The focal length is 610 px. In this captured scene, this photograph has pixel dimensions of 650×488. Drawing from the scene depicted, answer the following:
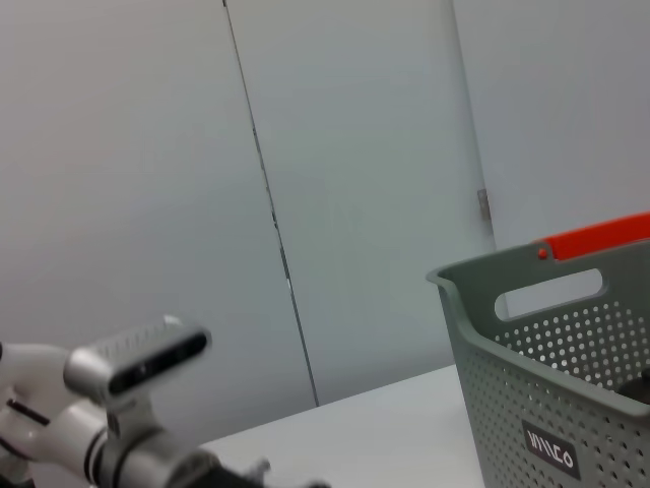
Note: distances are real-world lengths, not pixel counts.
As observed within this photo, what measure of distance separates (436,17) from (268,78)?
9.60 inches

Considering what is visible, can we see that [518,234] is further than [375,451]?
Yes

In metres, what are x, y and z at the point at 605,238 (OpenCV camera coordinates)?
(0.254, -0.007, 0.573)

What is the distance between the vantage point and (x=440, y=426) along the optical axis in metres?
0.678

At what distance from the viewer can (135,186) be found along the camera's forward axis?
2.716 ft

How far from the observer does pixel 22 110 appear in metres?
0.800

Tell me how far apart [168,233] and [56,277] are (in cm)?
15.7

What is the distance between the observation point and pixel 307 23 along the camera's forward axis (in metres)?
0.830

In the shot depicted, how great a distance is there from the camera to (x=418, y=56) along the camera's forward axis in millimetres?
851

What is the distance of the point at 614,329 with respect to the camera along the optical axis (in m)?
0.575

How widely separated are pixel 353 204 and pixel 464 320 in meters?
0.431

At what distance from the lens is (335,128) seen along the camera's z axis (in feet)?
2.794

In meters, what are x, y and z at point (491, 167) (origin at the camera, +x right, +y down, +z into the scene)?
(0.220, -0.108, 0.849)

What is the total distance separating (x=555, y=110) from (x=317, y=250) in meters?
0.357

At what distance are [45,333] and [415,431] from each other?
510 mm

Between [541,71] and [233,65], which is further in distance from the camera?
[233,65]

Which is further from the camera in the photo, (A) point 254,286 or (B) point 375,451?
(A) point 254,286

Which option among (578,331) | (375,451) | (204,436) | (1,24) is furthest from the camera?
(204,436)

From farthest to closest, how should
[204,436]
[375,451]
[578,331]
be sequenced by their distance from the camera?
[204,436] > [375,451] > [578,331]

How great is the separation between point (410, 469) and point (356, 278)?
331mm

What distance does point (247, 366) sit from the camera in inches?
34.52

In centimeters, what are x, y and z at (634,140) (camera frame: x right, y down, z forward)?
(30.0, -10.4, 61.5)

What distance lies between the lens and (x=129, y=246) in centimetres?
83.6
